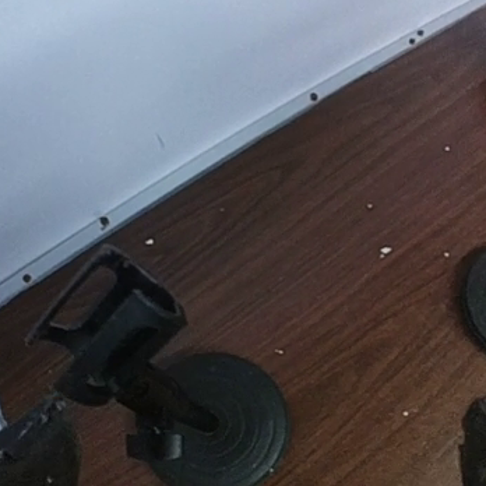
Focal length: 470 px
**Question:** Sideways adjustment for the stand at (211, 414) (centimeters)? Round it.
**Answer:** 4 to the left

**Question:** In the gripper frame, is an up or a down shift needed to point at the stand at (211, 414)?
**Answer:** down

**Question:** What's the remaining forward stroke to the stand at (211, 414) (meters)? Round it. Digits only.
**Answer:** 0.14

